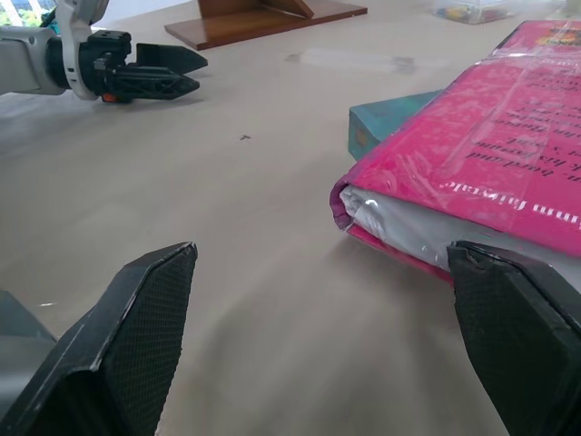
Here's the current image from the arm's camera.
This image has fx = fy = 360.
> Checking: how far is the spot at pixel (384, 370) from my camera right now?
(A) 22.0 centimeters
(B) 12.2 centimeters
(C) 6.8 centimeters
B
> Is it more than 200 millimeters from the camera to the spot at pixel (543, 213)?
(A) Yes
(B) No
B
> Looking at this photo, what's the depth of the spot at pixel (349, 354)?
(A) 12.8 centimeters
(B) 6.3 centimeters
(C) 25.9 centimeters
A
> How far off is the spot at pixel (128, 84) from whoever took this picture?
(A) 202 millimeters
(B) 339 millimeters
B
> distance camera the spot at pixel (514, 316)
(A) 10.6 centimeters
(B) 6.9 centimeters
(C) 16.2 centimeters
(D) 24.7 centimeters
B
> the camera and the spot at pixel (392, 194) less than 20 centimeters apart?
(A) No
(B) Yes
B
